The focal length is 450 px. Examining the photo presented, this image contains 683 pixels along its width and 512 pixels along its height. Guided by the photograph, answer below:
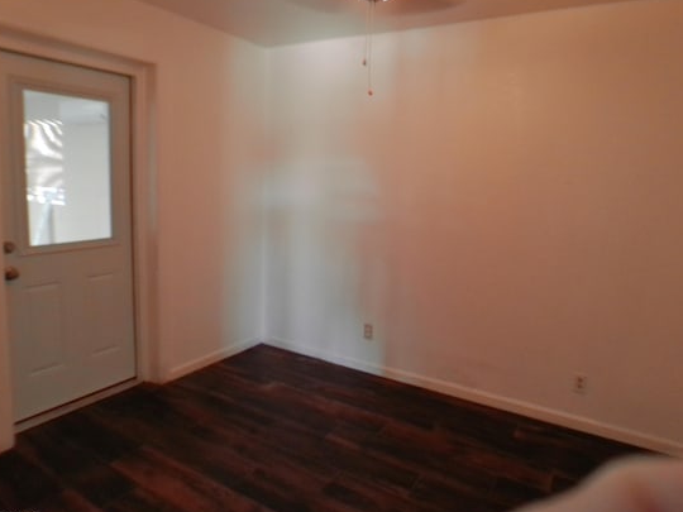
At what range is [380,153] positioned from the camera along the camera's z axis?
10.2 ft

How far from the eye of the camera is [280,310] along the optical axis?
12.3 ft

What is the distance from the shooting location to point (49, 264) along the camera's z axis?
98.9 inches

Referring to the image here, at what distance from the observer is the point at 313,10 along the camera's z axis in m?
2.61

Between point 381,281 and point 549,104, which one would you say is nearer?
point 549,104

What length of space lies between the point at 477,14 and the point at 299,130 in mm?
1486

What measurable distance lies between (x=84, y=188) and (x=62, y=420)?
4.36 feet

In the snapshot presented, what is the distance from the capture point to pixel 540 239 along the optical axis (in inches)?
104

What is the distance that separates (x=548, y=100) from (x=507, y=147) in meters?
0.33

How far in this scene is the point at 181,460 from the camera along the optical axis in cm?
226

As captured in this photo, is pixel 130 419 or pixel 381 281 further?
pixel 381 281

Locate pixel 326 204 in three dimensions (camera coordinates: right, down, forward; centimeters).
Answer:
(-11, -39, 338)

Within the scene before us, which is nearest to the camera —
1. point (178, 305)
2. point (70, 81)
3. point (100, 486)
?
point (100, 486)

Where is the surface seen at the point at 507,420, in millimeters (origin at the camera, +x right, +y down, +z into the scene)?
(1011, 997, 2740)

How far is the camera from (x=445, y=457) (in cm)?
236

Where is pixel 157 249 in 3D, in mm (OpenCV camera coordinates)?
(-1202, -44, 2938)

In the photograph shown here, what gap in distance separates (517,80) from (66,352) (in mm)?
3092

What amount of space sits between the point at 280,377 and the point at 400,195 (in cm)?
155

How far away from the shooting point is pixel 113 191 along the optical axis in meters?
2.78

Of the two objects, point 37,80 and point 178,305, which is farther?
point 178,305

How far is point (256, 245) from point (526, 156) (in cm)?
216

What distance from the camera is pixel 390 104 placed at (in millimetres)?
3023

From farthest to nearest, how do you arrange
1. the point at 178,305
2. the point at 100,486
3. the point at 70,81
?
the point at 178,305 > the point at 70,81 > the point at 100,486
